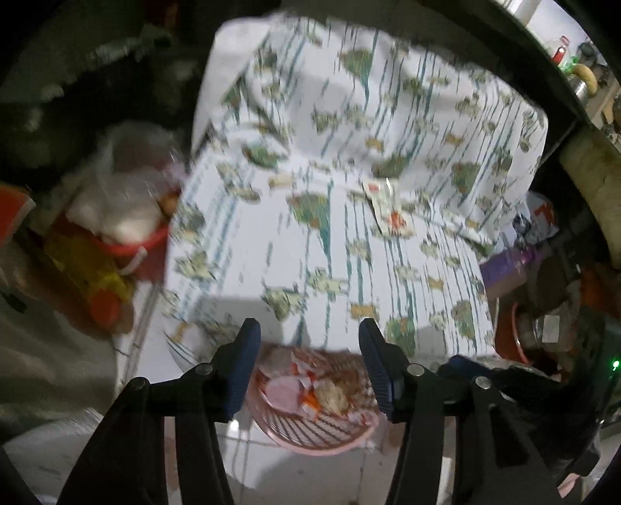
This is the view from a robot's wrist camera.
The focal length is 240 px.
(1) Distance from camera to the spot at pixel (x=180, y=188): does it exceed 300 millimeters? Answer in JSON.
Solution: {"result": true}
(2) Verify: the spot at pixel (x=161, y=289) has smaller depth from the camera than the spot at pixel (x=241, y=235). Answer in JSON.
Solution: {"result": false}
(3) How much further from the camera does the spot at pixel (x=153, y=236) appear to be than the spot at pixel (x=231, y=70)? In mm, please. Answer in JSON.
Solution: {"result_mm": 82}
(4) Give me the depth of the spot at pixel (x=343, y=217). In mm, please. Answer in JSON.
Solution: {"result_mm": 360}
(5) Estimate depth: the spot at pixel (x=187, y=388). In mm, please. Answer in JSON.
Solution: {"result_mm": 69}
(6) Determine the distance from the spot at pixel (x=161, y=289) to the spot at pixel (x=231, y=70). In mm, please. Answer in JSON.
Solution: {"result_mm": 511}
